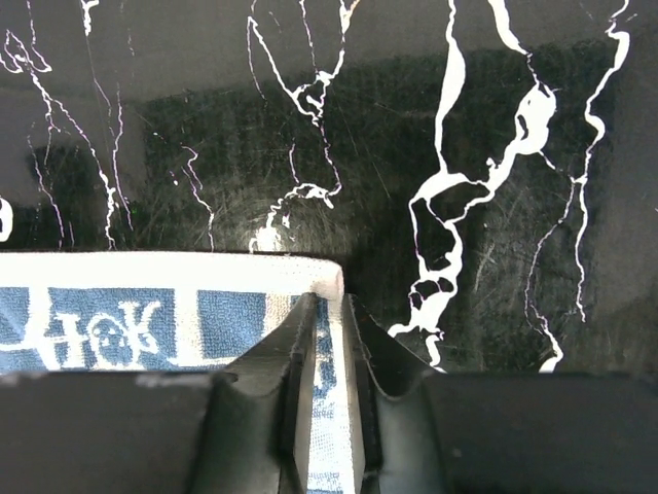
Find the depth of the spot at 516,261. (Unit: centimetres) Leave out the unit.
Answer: 13.8
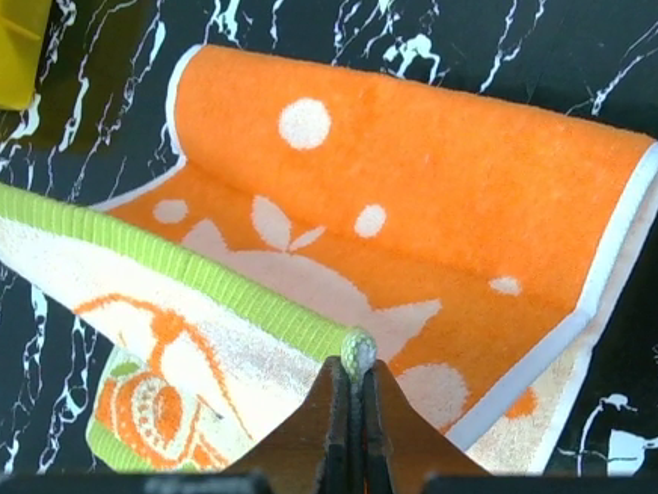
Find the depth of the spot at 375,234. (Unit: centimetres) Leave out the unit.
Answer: 25.4
